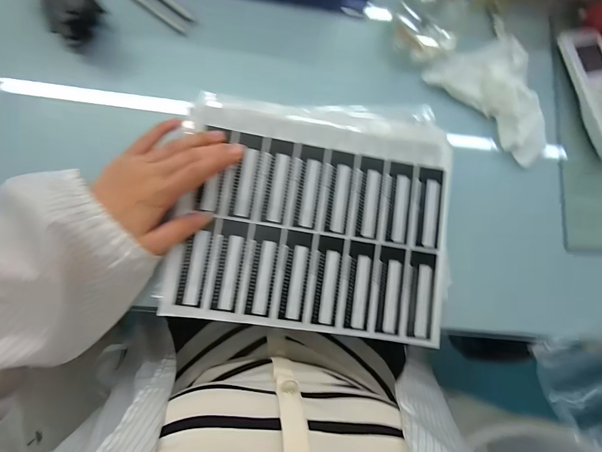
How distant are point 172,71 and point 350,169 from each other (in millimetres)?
278

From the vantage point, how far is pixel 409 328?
330 mm

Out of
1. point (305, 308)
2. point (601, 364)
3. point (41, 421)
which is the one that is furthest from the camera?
point (41, 421)

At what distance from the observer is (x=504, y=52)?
1.233 feet

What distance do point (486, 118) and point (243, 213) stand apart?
30.2cm

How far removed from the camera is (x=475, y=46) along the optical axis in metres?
0.391

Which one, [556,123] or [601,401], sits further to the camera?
[556,123]

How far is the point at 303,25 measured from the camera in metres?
0.443

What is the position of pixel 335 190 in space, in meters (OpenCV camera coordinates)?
(0.035, -0.037, 0.340)

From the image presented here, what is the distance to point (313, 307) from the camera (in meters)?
0.322

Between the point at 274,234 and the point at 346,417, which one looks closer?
the point at 346,417

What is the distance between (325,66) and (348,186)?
0.753 feet

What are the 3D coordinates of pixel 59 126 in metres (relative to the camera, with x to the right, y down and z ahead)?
(-0.391, -0.161, 0.525)

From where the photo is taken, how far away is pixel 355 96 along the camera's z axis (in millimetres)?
483

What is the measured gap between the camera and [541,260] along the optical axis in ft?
1.333

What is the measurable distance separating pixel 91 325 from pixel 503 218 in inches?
19.29

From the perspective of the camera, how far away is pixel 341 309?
1.065 ft

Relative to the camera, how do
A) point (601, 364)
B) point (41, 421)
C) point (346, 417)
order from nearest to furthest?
point (346, 417) → point (601, 364) → point (41, 421)

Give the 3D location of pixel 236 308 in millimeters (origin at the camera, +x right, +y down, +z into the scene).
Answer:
(-62, 78, 313)

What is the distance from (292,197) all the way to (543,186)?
30.5cm

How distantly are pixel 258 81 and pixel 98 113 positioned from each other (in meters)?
0.319

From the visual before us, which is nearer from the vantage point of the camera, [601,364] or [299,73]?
[601,364]

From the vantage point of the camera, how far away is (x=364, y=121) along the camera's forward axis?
1.166 feet
